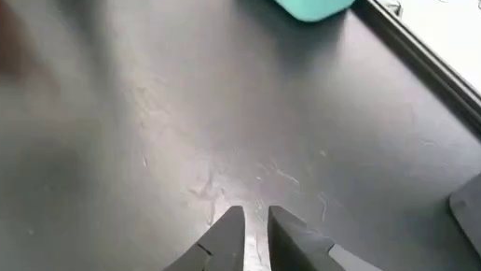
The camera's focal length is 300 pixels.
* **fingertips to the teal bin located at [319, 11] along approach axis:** 371mm
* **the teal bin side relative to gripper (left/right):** right
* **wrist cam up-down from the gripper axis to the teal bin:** 110mm up
